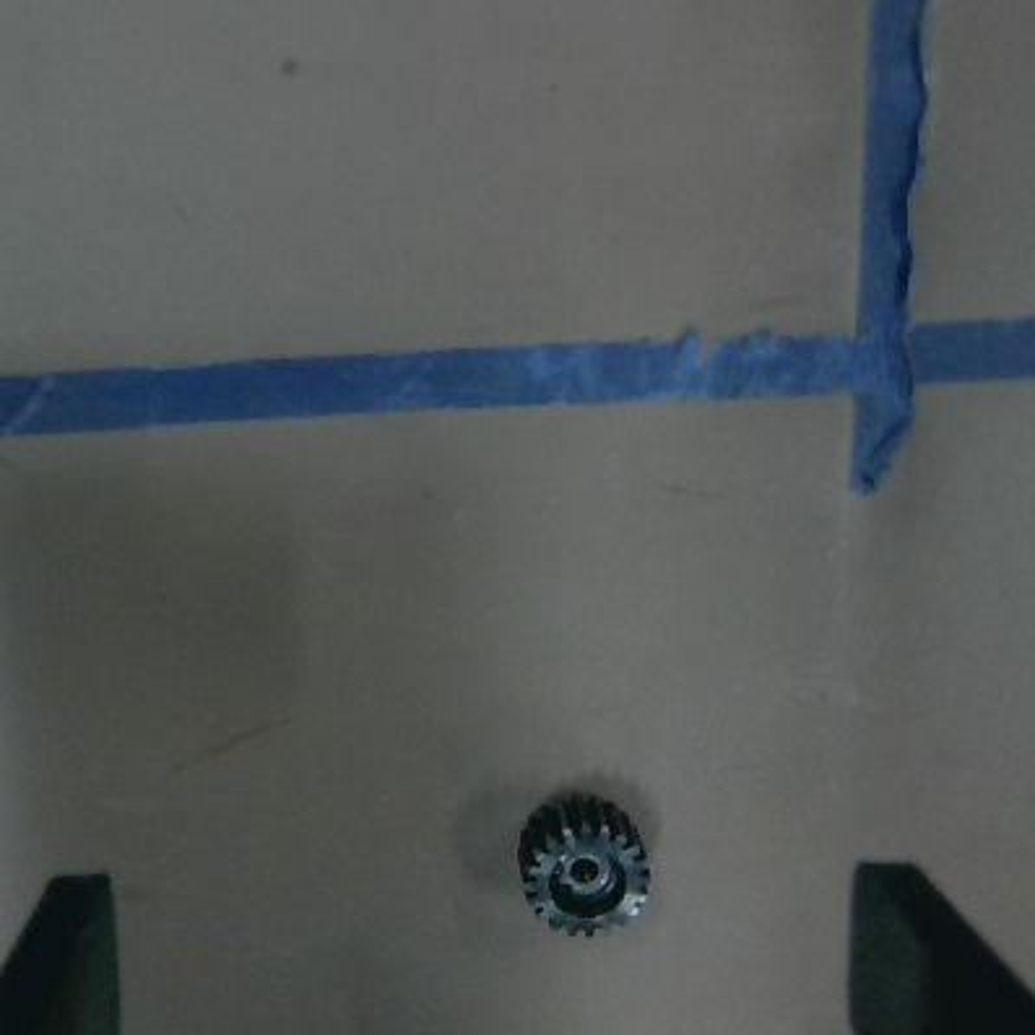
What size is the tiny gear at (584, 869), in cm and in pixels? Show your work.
True span ≈ 2.3 cm
Edge pixels: (564, 797), (602, 929)
Span in pixels = √((602 − 564)² + (929 − 797)²) = 137 px
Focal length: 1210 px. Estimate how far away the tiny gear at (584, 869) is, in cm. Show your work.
Distance from the camera = focal length × true span / span in pixels = 1210 × 2.3 / 137 = 20.3 cm
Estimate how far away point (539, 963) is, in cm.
22.1
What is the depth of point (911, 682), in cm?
20.8
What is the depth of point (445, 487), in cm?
20.1
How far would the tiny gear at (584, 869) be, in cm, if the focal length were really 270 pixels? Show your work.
Distance from the camera = focal length × true span / span in pixels = 270 × 2.3 / 137 = 4.5 cm
